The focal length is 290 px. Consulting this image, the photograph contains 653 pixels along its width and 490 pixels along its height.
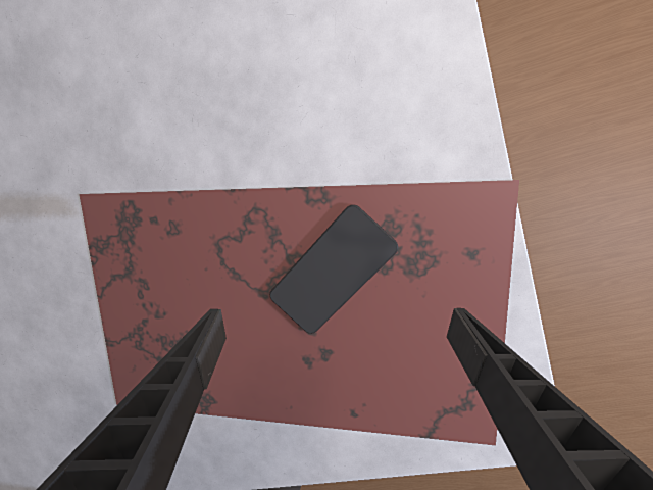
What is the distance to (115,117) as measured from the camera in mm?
325

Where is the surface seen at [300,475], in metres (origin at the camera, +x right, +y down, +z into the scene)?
(-0.034, 0.298, 0.373)

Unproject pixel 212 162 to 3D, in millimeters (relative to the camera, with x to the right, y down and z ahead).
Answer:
(-125, -90, 316)

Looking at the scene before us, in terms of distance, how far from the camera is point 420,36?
0.263 meters

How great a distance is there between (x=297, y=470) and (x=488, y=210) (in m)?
0.390

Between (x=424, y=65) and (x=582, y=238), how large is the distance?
857 mm

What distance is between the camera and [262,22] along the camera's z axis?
0.926 ft

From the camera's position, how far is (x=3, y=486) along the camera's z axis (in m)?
0.474

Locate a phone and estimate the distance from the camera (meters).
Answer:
[334,268], 0.305 meters

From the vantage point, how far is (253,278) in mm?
331

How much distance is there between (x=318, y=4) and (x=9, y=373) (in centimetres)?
63.8

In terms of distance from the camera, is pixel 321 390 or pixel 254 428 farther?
pixel 254 428

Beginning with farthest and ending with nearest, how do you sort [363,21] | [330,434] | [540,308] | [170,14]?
[540,308], [330,434], [170,14], [363,21]

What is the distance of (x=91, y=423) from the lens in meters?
0.416

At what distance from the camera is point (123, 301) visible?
36.6 centimetres

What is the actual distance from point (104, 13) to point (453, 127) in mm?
381

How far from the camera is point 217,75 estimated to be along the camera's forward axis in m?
0.298

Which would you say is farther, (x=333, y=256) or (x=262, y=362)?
(x=262, y=362)
